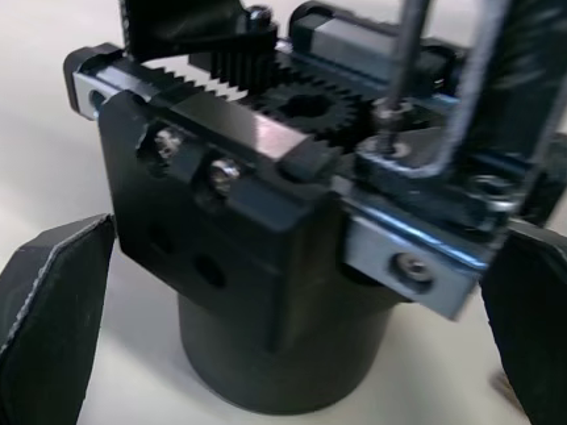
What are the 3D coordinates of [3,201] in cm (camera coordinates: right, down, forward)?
(-8.0, -0.3, 14.2)

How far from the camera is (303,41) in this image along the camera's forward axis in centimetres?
9.7

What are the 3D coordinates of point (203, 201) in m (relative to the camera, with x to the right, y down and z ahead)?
(-0.011, -0.002, 0.069)

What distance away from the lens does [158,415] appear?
105mm

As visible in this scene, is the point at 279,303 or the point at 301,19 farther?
the point at 301,19

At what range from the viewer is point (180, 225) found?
73 mm

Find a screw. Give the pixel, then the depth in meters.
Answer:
(382,128), 0.069 meters

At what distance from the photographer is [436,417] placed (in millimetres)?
111

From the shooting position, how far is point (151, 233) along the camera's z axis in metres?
0.079

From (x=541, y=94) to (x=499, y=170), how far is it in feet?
0.033

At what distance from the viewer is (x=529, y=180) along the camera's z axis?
63 millimetres

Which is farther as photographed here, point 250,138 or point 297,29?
point 297,29

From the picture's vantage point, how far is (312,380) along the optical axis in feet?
0.330

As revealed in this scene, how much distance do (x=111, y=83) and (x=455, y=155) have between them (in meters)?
0.057

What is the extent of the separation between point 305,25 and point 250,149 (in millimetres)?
40

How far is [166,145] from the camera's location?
2.87 inches
